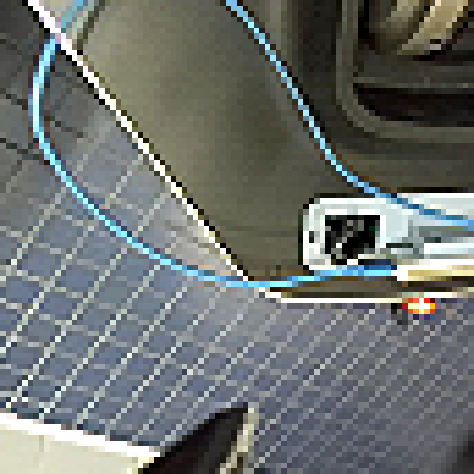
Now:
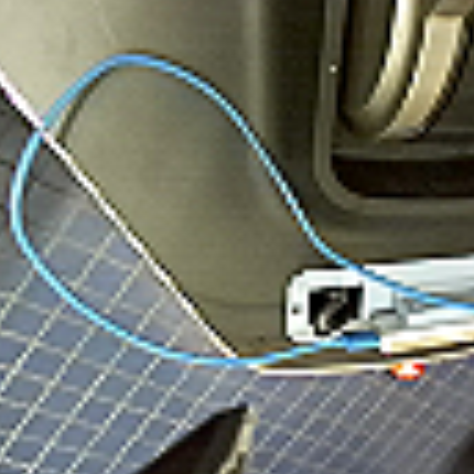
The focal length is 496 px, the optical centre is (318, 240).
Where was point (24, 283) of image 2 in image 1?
[41, 223]
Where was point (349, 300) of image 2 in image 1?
[366, 228]
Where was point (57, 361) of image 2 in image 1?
[74, 301]
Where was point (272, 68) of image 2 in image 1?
out of view
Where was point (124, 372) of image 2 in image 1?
[136, 316]
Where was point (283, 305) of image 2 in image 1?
[300, 233]
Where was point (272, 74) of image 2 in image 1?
out of view
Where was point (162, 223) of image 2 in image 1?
[180, 141]
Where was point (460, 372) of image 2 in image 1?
[466, 327]
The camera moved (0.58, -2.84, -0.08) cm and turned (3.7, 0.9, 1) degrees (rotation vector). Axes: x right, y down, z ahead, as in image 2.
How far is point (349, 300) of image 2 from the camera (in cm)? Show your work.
Same point in image 1: (366, 228)
Lens distortion: small
Without the rotation = (366, 228) rotated by (-3.7, -0.9, -1) degrees = (358, 259)
Parallax in y = 259 − 300 = -41 px
Pixels from centre = 259 − 240 = 19 px
Depth = (focal length × move down − pixels from centre × move ahead) ÷ parallax = (496 × (-2.84) − 19 × (-0.08)) ÷ (-41) = (-1408.64 − (-1.52)) ÷ (-41) = -1407.12 ÷ (-41) = 34.3 cm
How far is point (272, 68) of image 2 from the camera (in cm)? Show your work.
Same point in image 1: out of view, so can't triangulate
Depth by eye ≈ 28.3 cm
